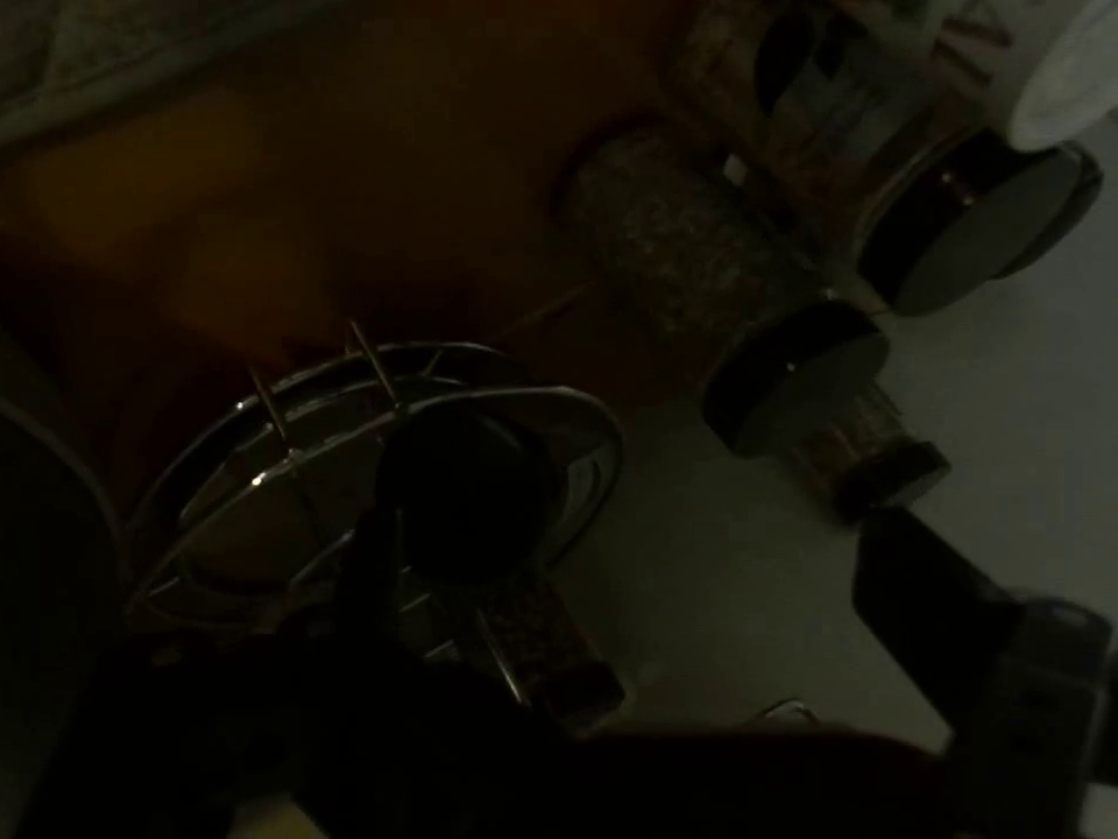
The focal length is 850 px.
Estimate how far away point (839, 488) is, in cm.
32.7
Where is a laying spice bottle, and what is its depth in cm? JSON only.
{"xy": [776, 347], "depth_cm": 19.3}
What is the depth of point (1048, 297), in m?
0.36
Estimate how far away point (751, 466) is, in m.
0.35
